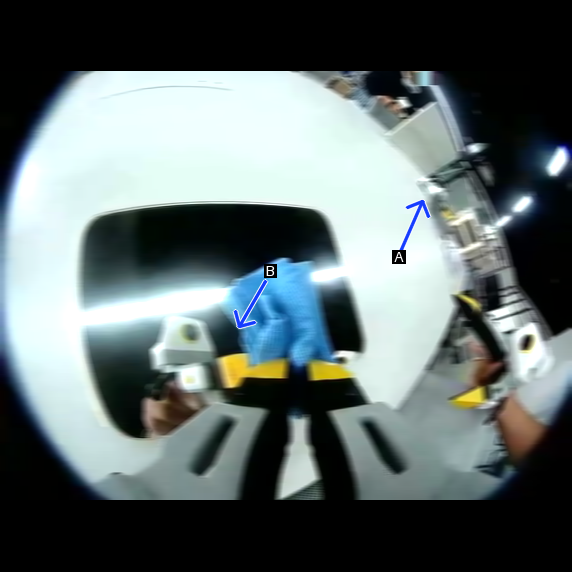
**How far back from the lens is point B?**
approx. 118 mm

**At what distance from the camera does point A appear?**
approx. 578 mm

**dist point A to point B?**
approx. 795 mm

